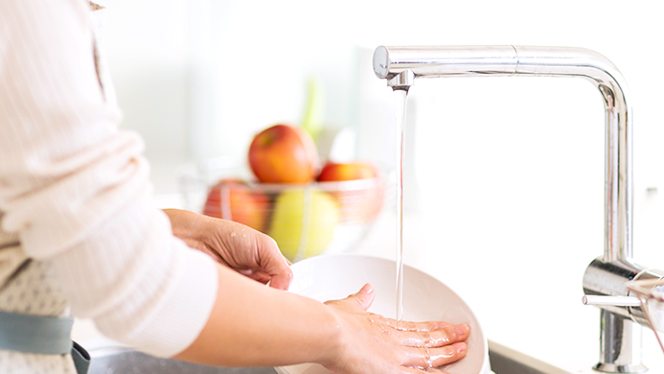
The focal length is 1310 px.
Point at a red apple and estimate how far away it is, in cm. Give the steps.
Location: (284, 155)
Endpoints: (248, 151), (317, 160)
Span in pixels = sqrt((317 - 248)^2 + (160 - 151)^2) = 70 px
Real span: about 8.7 cm
Distance from the camera = focal length * real span / span in pixels = 1310 * 8.7 / 70 = 162.8 cm
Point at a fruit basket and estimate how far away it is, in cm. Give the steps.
Location: (291, 207)
Endpoints: (184, 192), (374, 221)
Span in pixels = sqrt((374 - 184)^2 + (221 - 192)^2) = 192 px
Real span: about 23.3 cm
Distance from the camera = focal length * real span / span in pixels = 1310 * 23.3 / 192 = 159.0 cm
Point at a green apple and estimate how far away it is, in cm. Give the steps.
Location: (297, 219)
Endpoints: (285, 256), (322, 192)
Span in pixels = sqrt((322 - 285)^2 + (256 - 192)^2) = 74 px
Real span: about 8.9 cm
Distance from the camera = focal length * real span / span in pixels = 1310 * 8.9 / 74 = 157.6 cm
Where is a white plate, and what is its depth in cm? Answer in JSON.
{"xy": [415, 309], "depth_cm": 121.6}
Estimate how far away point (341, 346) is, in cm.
102.2
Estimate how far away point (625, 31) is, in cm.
193.2
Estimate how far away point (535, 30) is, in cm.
195.1
